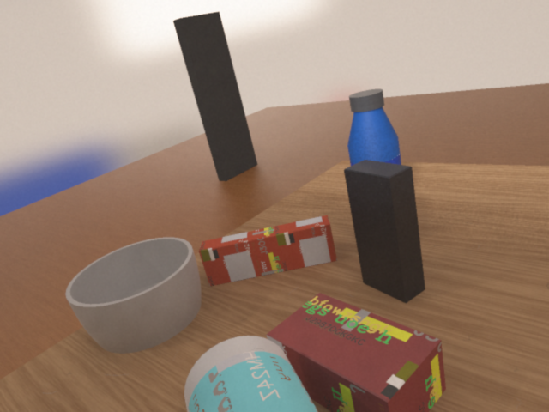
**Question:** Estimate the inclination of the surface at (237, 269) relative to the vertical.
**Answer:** approx. 0°

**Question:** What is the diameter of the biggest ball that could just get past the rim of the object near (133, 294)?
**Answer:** approx. 0.104 m

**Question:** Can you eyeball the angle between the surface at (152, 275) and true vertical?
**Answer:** approx. 11°

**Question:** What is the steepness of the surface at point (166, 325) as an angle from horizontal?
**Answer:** approx. 78°

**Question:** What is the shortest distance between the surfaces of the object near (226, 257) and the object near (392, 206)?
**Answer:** approx. 0.047 m

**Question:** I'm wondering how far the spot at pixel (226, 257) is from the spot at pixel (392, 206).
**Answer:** approx. 0.176 m

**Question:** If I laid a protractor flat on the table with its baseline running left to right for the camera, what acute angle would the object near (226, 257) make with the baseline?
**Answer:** approx. 1°

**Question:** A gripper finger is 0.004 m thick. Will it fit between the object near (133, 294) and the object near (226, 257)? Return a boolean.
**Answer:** true

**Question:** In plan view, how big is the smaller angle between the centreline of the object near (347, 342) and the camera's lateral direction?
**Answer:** approx. 47°

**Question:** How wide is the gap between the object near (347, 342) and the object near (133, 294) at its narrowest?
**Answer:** approx. 0.105 m

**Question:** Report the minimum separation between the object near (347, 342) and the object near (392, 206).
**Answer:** approx. 0.059 m

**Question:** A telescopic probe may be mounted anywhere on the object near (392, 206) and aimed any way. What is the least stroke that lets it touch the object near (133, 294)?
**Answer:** approx. 0.142 m

